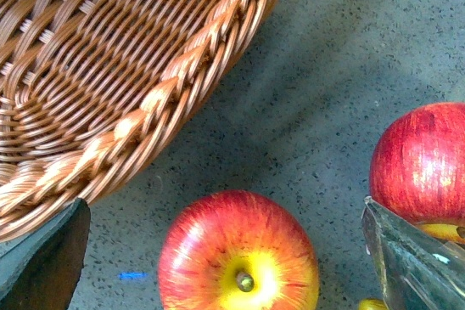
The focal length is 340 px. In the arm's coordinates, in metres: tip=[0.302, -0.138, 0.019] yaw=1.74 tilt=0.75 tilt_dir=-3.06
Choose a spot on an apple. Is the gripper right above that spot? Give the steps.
Apple: pixel (238, 268)
Where the gripper would land: (202, 211)
Gap right in the picture ≈ 0.015 m
Gap up in the picture ≈ -0.022 m
Picture right, in the arm's axes = (cos(yaw), sin(yaw)) = (cos(1.74), sin(1.74)) = (-0.168, 0.986)
Picture up, in the arm's axes = (-sin(yaw), cos(yaw)) = (-0.986, -0.168)
Move = gap right * picture right + gap up * picture up = 0.015 * (-0.168, 0.986) + (-0.022) * (-0.986, -0.168) = (0.019, 0.018) m
Goal = tip + move = (0.302, -0.138) + (0.019, 0.018) = (0.321, -0.120) m
Distance to move = sqrt(0.019^2 + 0.018^2) = 0.026 m
Lined up (within 0.02 m)? 0.026 >= 0.02, so no
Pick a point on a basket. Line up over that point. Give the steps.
Basket: pixel (75, 46)
Where the gripper would land: (202, 211)
Gap right in the picture ≈ -0.073 m
Gap up in the picture ≈ 0.097 m
Picture right, in the arm's axes = (cos(yaw), sin(yaw)) = (cos(1.74), sin(1.74)) = (-0.168, 0.986)
Picture up, in the arm's axes = (-sin(yaw), cos(yaw)) = (-0.986, -0.168)
Move = gap right * picture right + gap up * picture up = -0.073 * (-0.168, 0.986) + 0.097 * (-0.986, -0.168) = (-0.083, -0.088) m
Goal = tip + move = (0.302, -0.138) + (-0.083, -0.088) = (0.219, -0.226) m
Distance to move = sqrt((-0.083)^2 + (-0.088)^2) = 0.121 m
Lined up already (within 0.02 m)? 0.121 >= 0.02, so no
